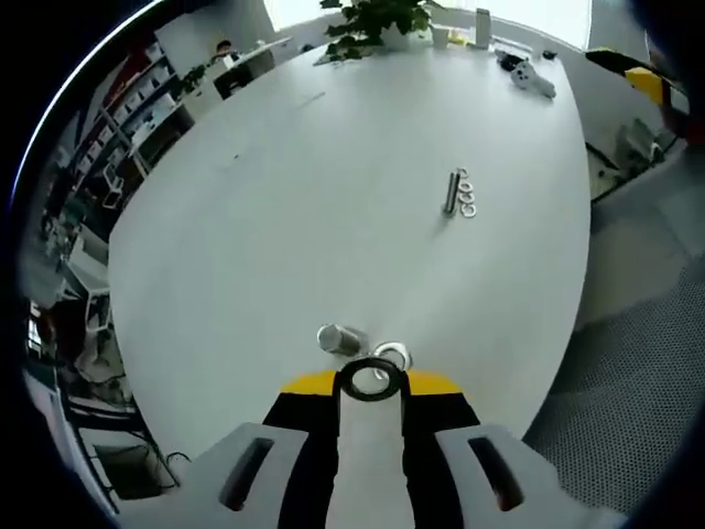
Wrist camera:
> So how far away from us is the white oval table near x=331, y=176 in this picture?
Maybe 29.3 cm.
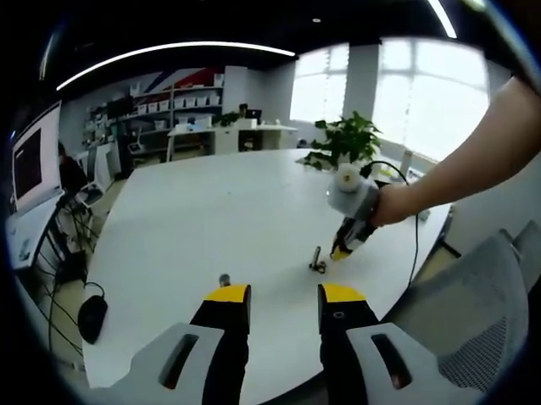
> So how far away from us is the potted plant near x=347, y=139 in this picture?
Maybe 85.6 cm.
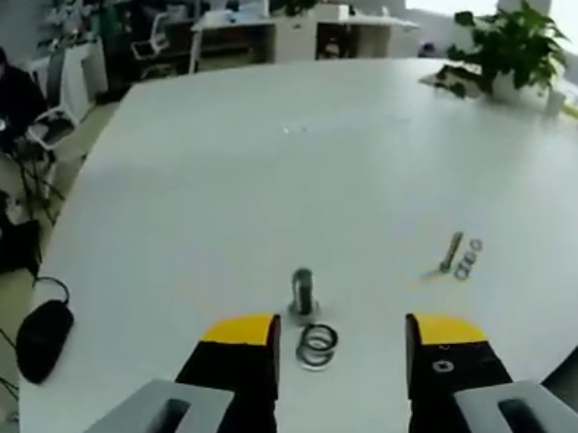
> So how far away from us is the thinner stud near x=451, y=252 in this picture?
Maybe 31.0 cm.
